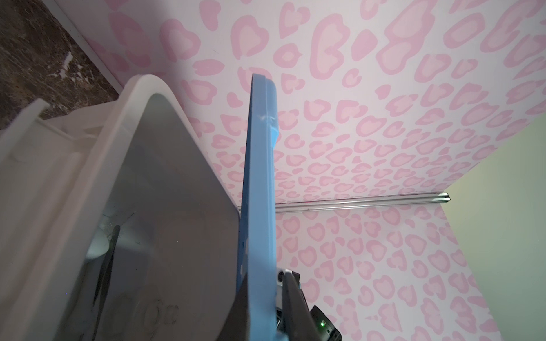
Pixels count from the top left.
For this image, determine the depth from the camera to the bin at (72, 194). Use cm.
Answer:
around 9.0 cm
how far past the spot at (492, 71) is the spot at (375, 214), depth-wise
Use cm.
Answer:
around 42.2 cm
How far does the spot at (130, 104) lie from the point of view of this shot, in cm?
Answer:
around 12.3 cm
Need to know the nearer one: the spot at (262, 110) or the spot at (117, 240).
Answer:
the spot at (262, 110)
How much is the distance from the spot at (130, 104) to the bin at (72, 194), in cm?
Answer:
around 6.0 cm
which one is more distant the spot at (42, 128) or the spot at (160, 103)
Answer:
the spot at (160, 103)
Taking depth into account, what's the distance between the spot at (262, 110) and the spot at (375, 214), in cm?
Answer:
around 84.9 cm
